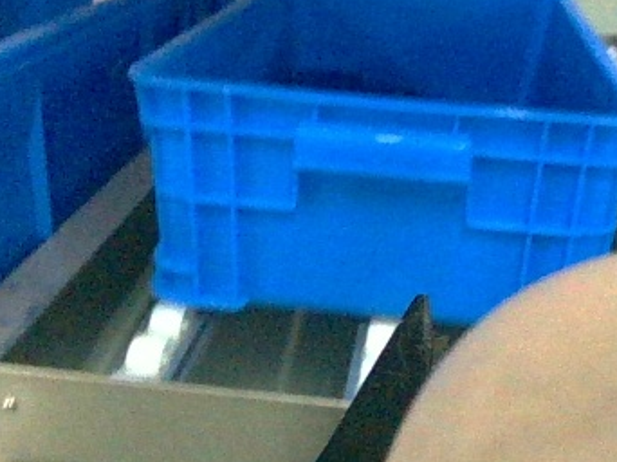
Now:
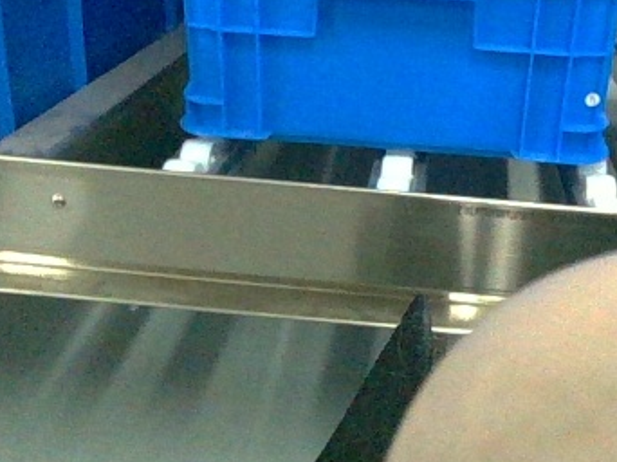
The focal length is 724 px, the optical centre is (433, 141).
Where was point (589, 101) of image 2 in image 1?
hidden
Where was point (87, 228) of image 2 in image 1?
[40, 432]
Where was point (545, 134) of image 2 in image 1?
hidden
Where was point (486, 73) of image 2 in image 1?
[479, 247]
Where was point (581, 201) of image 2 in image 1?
hidden
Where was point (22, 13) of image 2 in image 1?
out of view
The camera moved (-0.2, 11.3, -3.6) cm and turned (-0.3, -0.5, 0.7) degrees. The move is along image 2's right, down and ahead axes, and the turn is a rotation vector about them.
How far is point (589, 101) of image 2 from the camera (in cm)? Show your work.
Same point in image 1: hidden, so can't triangulate
Estimated depth ≈ 51.1 cm
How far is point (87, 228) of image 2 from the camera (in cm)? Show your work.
Same point in image 1: (40, 432)
Lens distortion: small
Corrected for the turn = (40, 432) rotated by (0.3, 0.5, -0.7) degrees = (52, 431)
Disparity in y = 431 - 228 = 203 px
Pixels from centre = 431 - 141 = 290 px
Depth = (focal length * move down - pixels from centre * move ahead) / disparity = (724 * 11.3 - 290 * (-3.6)) / 203 = (8181.2 - (-1044)) / 203 = 9225.2 / 203 = 45.4 cm
